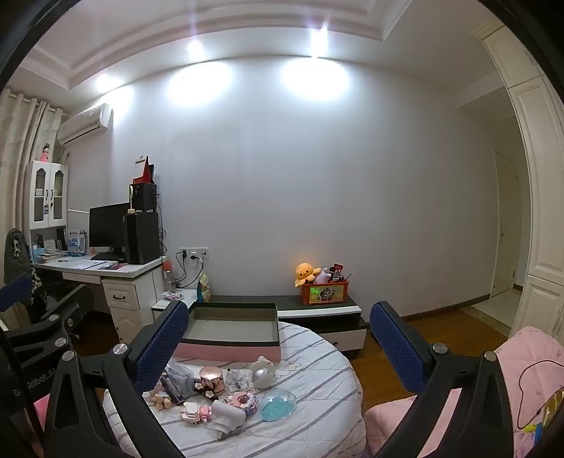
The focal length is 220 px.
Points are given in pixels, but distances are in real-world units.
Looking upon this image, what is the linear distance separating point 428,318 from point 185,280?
2342 mm

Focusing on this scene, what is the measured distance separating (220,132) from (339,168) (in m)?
0.978

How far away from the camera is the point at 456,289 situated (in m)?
1.757

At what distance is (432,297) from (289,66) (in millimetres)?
2607

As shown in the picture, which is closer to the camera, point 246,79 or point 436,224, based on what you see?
point 246,79

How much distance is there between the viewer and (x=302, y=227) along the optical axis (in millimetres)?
1618

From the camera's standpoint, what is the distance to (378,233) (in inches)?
64.90

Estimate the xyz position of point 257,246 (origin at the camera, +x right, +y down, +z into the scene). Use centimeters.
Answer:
(-15.5, 4.2, 162.0)

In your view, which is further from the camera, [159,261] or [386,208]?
[386,208]

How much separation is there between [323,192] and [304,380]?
1.412 metres

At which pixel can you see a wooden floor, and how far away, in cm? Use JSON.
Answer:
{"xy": [440, 331], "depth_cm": 146.1}

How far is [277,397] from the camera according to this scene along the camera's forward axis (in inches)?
12.99

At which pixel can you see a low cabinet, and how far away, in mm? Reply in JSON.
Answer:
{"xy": [316, 310], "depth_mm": 1378}

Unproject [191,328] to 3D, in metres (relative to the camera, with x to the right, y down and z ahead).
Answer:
(-0.259, 0.263, 0.582)

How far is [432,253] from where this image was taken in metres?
1.690

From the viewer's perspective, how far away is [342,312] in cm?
132.4

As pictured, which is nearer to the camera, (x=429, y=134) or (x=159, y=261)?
(x=159, y=261)

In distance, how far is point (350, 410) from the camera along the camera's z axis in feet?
0.929

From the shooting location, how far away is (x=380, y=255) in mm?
1669
